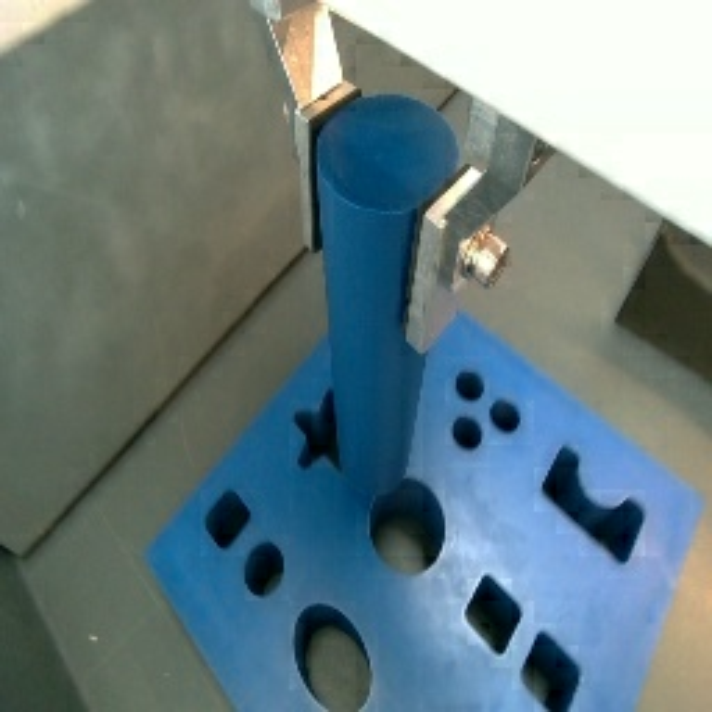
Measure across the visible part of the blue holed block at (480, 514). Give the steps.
True size ≈ 30.0 cm
Edges: (179, 514), (699, 514)
Apparent size = 699 − 179 = 520 px
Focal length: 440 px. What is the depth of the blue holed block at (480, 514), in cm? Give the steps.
Distance from the camera = focal length × true size / apparent size = 440 × 30.0 / 520 = 25.4 cm
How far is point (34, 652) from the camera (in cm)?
26.1
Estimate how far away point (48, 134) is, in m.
0.304
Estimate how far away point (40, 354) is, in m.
0.301
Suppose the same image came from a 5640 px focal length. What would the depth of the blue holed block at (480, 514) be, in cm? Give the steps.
Distance from the camera = focal length × true size / apparent size = 5640 × 30.0 / 520 = 325.4 cm
